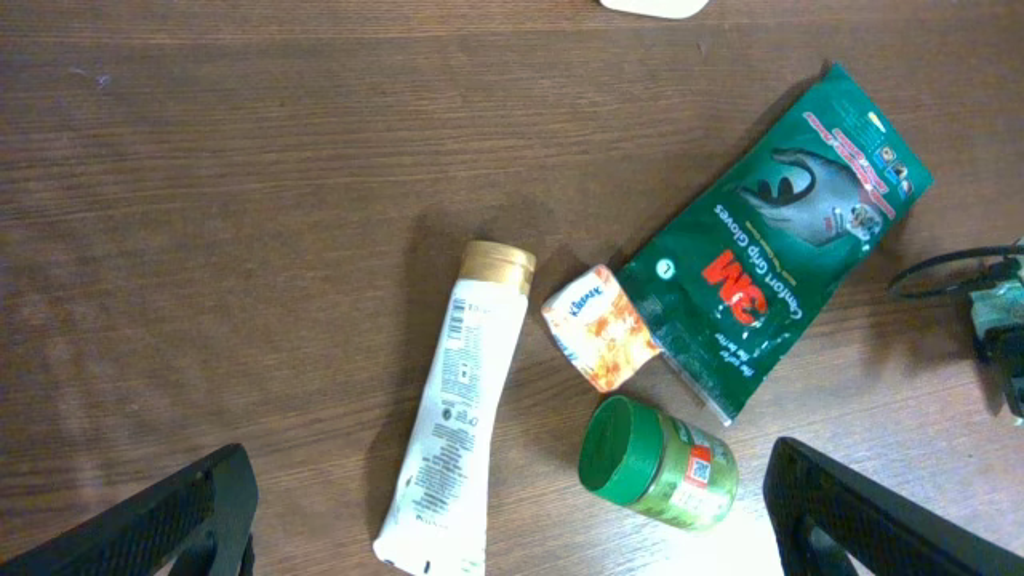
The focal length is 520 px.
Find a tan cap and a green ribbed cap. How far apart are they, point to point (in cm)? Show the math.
Tan cap: at (496, 263), depth ≈ 32.2 cm
Green ribbed cap: at (620, 456), depth ≈ 31.5 cm
Difference across the image ≈ 14.0 cm
Depth difference = 32.2 - 31.5 = 0.7 cm
Total distance = √(difference across the image² + depth difference²) = √(14.0² + 0.7²) = 14.0 cm
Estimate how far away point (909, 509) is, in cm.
7.2
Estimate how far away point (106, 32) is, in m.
0.321
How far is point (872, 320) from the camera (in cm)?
44.4
